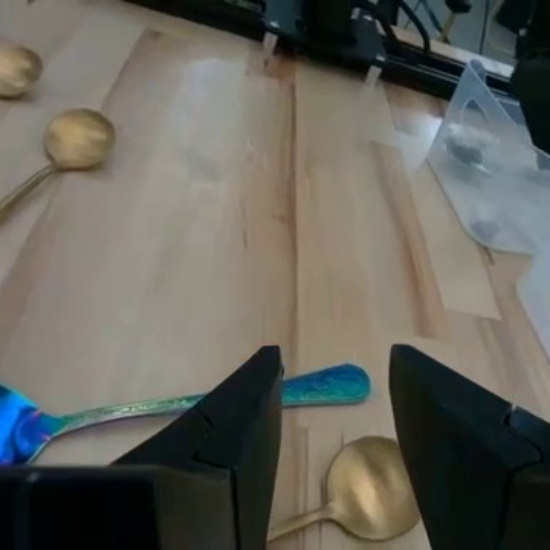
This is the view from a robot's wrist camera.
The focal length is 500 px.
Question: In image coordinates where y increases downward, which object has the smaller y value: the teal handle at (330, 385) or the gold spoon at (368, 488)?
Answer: The teal handle.

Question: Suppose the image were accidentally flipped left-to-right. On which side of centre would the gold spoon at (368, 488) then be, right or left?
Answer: Left.

